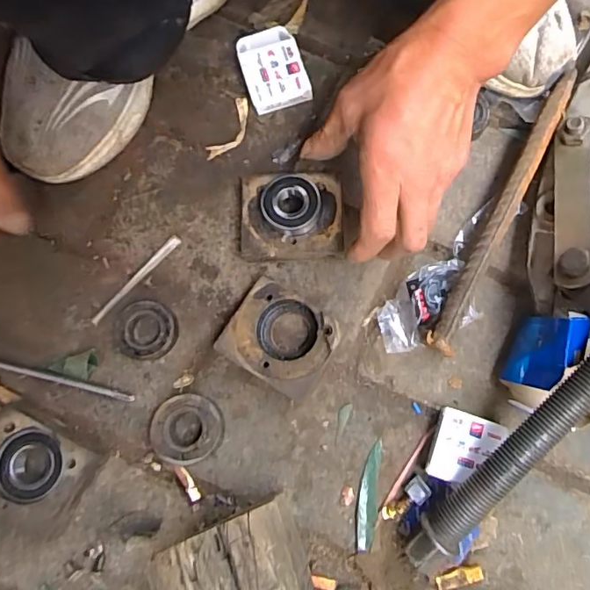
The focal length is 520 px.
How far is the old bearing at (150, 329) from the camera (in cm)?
40.4
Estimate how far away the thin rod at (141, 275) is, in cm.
41.6
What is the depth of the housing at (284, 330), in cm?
39.7
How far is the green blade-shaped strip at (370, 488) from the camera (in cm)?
38.3
